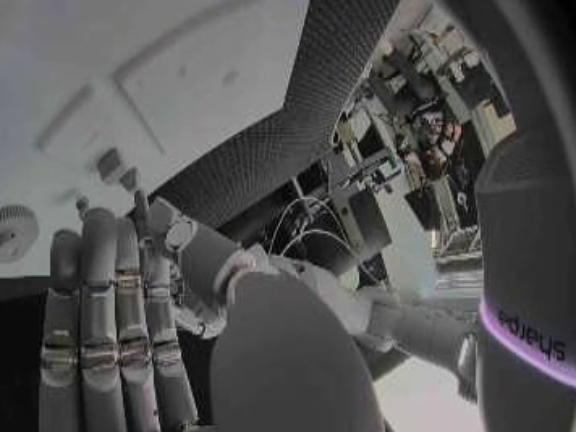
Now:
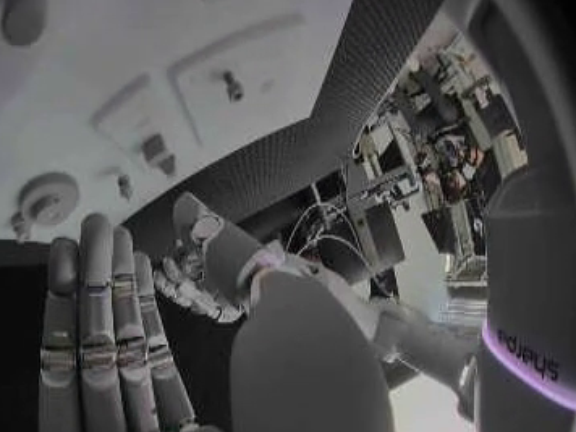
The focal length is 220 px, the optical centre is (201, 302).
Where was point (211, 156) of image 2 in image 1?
[178, 163]
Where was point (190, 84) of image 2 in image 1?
[140, 89]
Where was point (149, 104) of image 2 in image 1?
[97, 117]
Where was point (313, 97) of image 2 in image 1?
[283, 88]
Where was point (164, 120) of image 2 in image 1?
[117, 132]
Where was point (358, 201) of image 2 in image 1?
[341, 190]
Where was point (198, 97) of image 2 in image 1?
[151, 102]
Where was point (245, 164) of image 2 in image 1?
[217, 167]
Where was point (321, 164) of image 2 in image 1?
[299, 157]
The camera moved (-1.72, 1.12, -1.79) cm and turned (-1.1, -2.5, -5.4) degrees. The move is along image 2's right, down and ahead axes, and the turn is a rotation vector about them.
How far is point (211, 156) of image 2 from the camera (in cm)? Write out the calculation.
In image 1: (178, 163)
Lens distortion: too large to triangulate
Depth by eye ~ 26.0 cm
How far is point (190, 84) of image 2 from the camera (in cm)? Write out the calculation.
In image 1: (140, 89)
Lens distortion: too large to triangulate
Depth by eye ~ 13.9 cm
